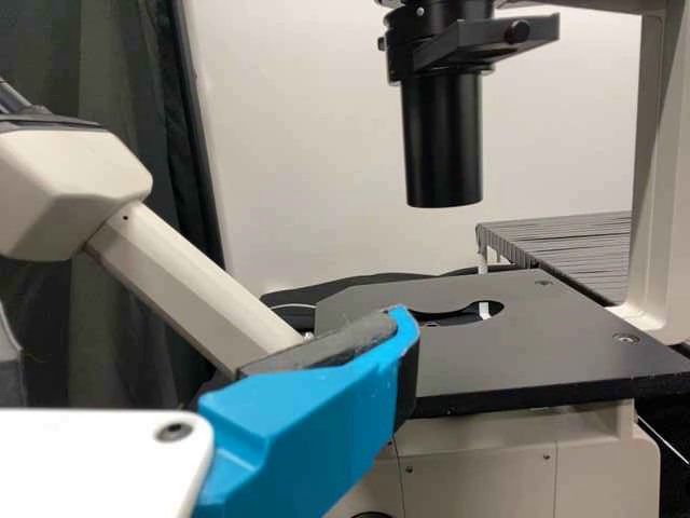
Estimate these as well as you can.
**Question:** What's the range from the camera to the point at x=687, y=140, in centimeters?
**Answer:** 33.1 cm

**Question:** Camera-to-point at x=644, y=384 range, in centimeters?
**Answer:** 22.4 cm

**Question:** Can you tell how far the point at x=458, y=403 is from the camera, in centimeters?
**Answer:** 22.9 cm

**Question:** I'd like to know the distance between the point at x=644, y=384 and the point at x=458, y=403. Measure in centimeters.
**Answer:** 8.5 cm

